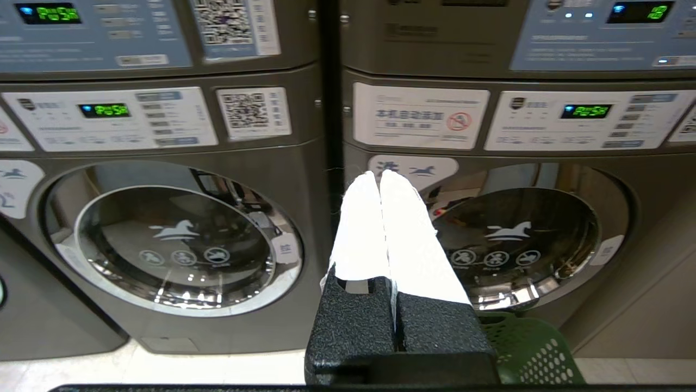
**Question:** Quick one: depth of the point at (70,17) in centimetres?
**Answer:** about 43.0 centimeters

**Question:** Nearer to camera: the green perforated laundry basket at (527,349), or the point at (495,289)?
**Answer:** the point at (495,289)

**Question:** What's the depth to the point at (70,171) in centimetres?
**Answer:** about 60.6 centimeters

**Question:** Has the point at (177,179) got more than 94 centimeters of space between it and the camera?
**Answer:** no

